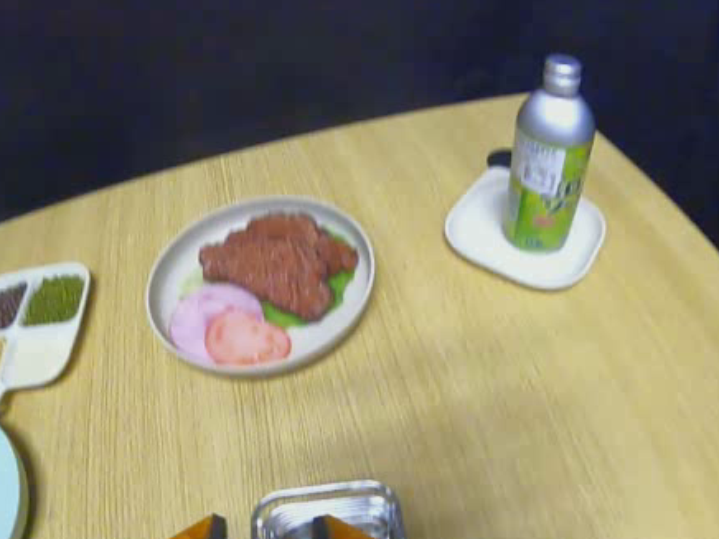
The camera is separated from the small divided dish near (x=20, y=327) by 48 centimetres.
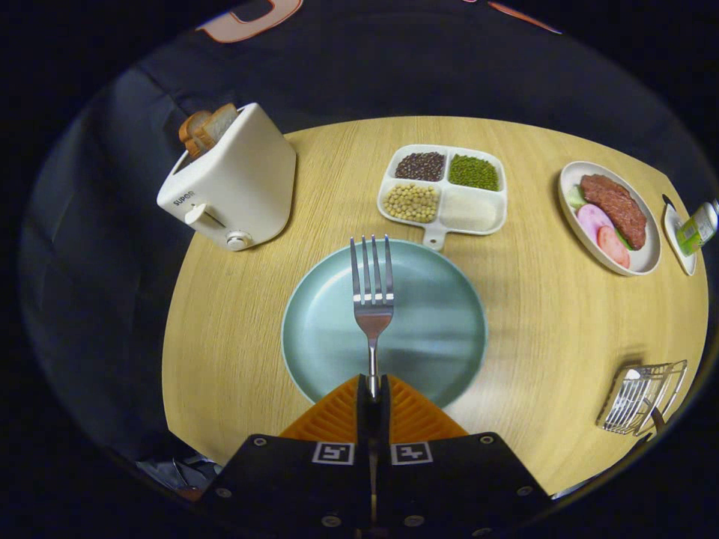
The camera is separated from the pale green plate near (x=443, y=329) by 23 centimetres.
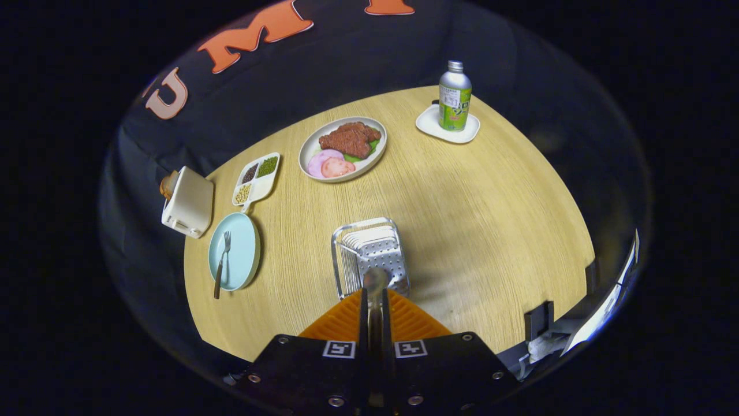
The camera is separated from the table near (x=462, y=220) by 30 centimetres.
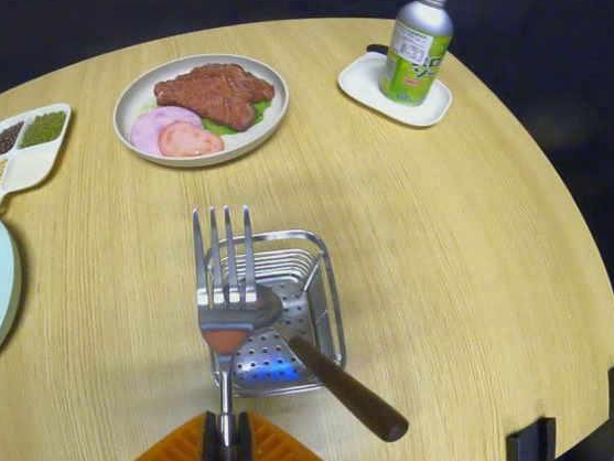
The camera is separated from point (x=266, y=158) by 38 centimetres.
